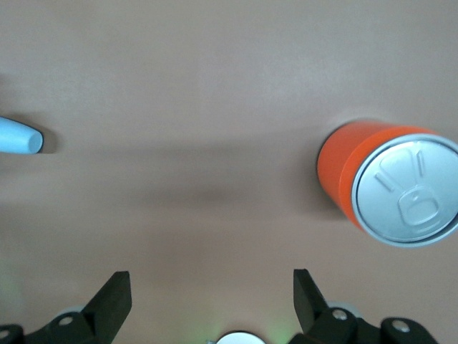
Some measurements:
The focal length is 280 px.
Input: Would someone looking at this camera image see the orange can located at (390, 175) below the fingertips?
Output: No.
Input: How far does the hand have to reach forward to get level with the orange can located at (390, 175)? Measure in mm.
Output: Roughly 226 millimetres ahead of the tips.
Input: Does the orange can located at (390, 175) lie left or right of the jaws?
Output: Easy: right.
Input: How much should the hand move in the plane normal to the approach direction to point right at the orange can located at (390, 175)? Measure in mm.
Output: Move the gripper 238 millimetres to the right and 31 millimetres up.
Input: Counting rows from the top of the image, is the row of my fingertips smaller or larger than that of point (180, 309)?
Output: The row number is smaller for the fingertips.
